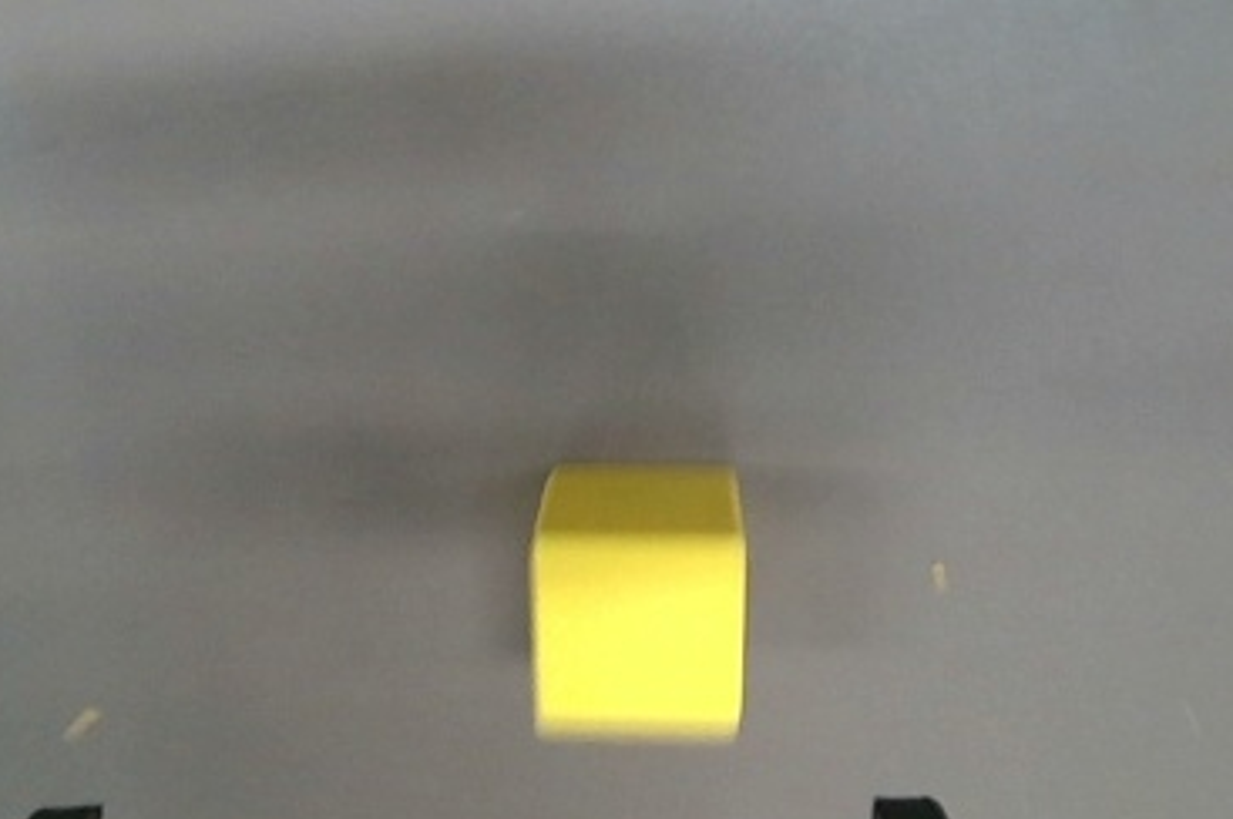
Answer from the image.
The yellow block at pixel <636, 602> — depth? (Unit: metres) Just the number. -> 0.298
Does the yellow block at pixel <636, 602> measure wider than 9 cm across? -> no
